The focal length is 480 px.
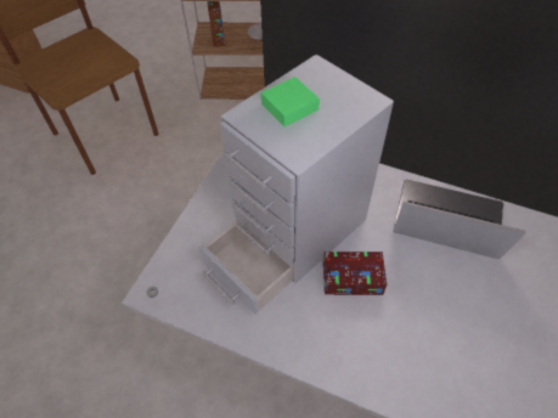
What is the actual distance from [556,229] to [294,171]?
3.118 feet

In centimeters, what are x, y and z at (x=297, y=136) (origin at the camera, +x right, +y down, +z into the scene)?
(4.0, -15.6, 103.5)

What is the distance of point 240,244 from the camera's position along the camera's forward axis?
4.691 feet

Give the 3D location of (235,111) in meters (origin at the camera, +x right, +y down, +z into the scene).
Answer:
(-0.099, -0.222, 1.084)

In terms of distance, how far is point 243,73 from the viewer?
9.218 feet

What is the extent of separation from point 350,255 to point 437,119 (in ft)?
2.10

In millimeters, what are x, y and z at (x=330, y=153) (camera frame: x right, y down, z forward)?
(109, -117, 1015)

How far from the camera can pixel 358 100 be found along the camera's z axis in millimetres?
1099

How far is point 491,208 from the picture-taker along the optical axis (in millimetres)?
1488

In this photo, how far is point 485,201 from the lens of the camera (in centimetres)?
150.5

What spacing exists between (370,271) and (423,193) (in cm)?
37.3

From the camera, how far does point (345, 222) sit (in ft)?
4.47

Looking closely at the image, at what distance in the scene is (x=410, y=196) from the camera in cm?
152.0

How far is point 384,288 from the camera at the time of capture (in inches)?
51.35

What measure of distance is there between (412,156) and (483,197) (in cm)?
38.1

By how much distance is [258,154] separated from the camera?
1.02 metres

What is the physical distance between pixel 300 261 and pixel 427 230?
38.4 cm

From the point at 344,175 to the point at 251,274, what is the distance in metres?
0.42
